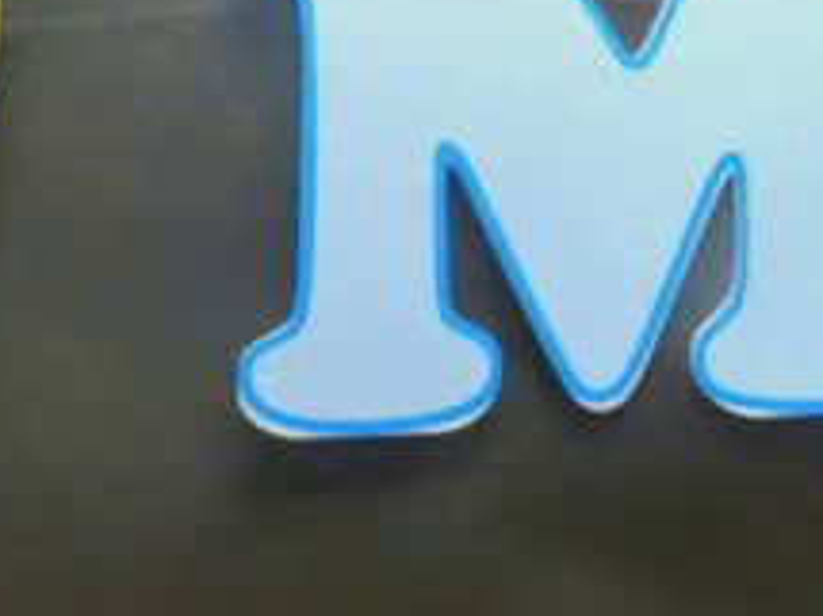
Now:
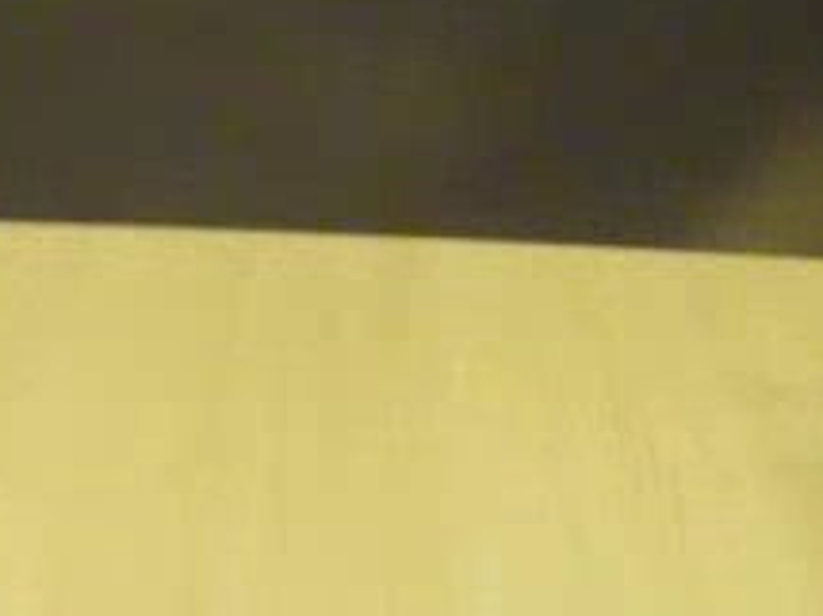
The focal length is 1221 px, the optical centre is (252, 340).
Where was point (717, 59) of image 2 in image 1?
out of view
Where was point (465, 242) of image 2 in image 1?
out of view
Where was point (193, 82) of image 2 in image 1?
out of view
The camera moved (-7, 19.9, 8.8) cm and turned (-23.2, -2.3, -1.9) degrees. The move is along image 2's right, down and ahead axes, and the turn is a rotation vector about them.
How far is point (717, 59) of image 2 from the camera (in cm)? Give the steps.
In image 1: out of view, so can't triangulate
Estimated depth ≈ 57.9 cm
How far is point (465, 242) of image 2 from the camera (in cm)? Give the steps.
In image 1: out of view, so can't triangulate
Estimated depth ≈ 65.0 cm
